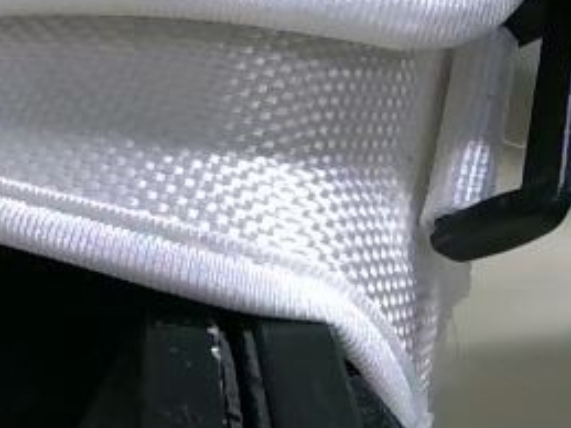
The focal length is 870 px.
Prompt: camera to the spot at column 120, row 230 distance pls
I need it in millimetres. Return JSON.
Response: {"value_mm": 80}

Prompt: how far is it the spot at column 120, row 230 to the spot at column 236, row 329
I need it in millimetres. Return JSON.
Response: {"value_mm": 14}

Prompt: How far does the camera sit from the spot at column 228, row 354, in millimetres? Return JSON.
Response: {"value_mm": 76}

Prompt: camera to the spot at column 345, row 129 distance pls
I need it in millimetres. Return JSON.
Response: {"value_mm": 91}

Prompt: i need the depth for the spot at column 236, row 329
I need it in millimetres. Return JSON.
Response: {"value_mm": 79}

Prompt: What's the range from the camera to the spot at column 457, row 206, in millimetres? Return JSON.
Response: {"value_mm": 96}

